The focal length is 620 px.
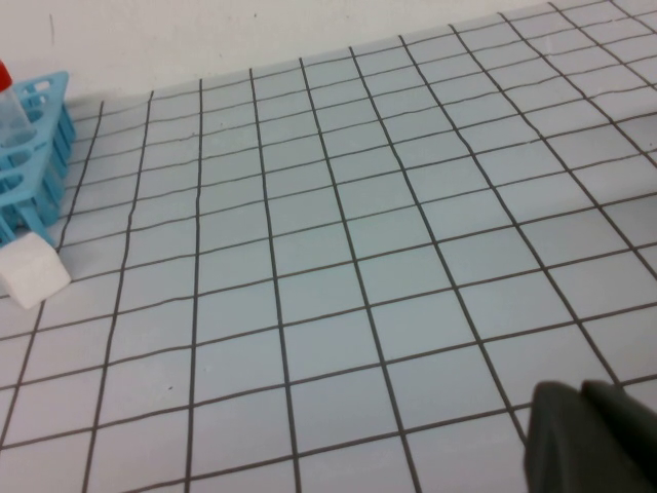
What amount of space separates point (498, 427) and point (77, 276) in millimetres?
274

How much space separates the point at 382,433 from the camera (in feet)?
0.925

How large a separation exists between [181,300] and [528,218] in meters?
0.214

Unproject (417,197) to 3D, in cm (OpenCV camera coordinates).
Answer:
(6.4, -3.7, 40.9)

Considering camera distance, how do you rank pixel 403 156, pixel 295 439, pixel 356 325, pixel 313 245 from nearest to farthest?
pixel 295 439, pixel 356 325, pixel 313 245, pixel 403 156

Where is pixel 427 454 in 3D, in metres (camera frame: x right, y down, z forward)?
(0.047, 0.087, 0.271)

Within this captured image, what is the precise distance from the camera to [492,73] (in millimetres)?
520

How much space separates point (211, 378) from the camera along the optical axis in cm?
32.2

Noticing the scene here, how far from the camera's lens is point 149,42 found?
56.7 cm

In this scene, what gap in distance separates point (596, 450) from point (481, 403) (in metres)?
0.207

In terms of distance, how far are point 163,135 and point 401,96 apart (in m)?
0.203

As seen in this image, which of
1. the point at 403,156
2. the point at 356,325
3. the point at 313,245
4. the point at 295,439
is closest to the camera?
the point at 295,439

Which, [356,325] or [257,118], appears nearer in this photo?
[356,325]

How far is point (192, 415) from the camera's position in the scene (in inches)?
12.05

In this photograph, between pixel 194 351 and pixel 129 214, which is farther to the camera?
pixel 129 214

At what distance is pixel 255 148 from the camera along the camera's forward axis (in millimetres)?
490

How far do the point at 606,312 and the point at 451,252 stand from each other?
3.50 inches

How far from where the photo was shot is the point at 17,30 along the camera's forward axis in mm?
543

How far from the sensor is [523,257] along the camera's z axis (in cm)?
35.2

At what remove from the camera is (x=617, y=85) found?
474 millimetres

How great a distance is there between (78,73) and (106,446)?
395 mm

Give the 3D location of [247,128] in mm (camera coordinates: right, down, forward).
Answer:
(-60, -104, 514)

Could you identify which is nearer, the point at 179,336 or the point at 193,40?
the point at 179,336
